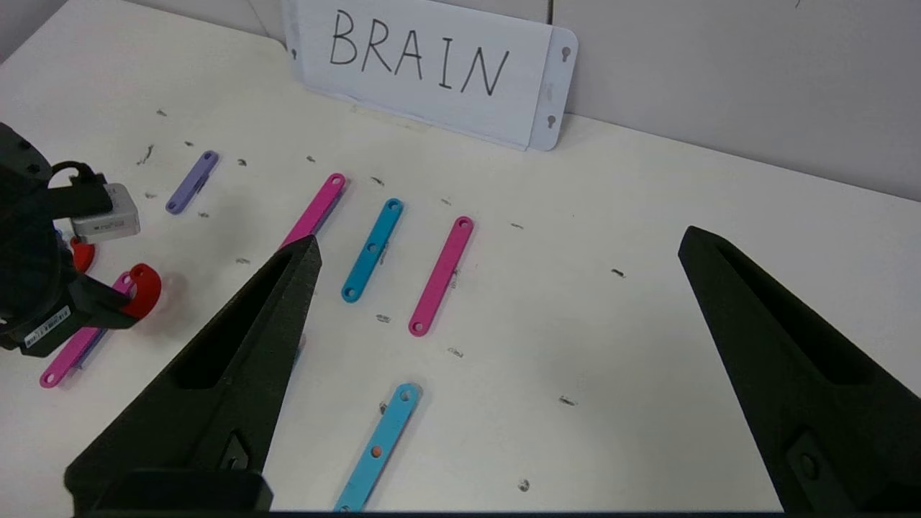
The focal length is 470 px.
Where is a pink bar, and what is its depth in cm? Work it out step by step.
Location: (433, 293)
Opposite edges: (414, 335), (467, 217)
Span in the image = sqrt((467 - 414)^2 + (335 - 217)^2) = 129 px
Physical span ≈ 12.9 cm
Depth = focal length * physical span / span in the image = 470 * 12.9 / 129 = 47.0 cm
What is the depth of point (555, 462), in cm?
37.3
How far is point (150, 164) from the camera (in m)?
0.564
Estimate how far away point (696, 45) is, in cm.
39.2
